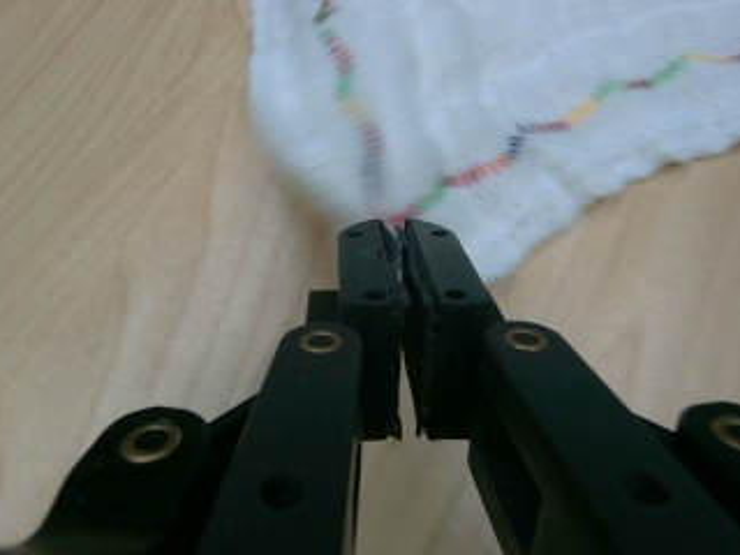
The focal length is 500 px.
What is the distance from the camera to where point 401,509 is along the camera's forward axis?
0.379 feet

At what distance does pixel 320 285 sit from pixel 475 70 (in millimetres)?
85

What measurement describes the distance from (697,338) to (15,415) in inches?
6.91

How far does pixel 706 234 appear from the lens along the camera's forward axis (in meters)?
0.141

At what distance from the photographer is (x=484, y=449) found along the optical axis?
80 millimetres

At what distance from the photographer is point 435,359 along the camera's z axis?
3.27 inches

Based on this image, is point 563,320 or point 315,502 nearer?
point 315,502

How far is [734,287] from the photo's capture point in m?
0.135

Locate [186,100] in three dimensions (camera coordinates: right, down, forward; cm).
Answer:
(-6.0, -5.8, 16.2)

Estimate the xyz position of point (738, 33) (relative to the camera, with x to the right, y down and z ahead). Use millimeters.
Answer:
(123, -82, 169)

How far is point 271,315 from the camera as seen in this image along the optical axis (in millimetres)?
134

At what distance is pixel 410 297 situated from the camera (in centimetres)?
9.6

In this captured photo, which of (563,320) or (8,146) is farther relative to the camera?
(8,146)

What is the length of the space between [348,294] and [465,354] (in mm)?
22

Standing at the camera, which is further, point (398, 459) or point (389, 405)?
point (398, 459)

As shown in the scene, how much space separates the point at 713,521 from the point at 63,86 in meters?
0.199

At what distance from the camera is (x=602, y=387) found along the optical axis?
0.065m

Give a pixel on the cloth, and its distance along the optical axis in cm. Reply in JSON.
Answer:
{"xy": [516, 105], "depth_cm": 15.7}
